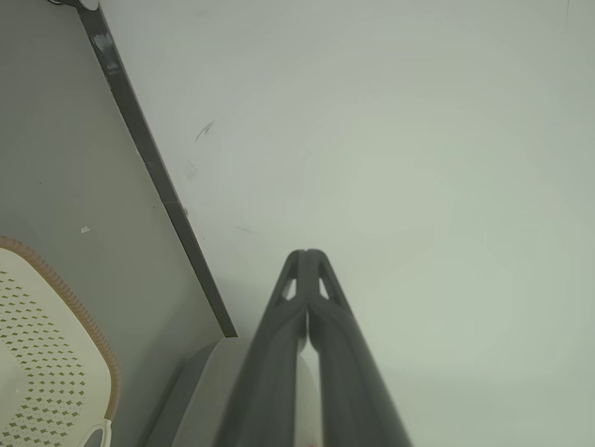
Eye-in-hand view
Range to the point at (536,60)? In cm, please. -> 50 centimeters.
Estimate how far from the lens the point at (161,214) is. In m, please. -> 0.78 meters.
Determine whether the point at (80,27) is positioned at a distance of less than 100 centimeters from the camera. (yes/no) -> Yes.
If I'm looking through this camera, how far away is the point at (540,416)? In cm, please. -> 103 centimeters.
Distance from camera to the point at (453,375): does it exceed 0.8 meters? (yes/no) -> Yes.
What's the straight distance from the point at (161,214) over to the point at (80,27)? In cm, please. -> 41 centimeters.
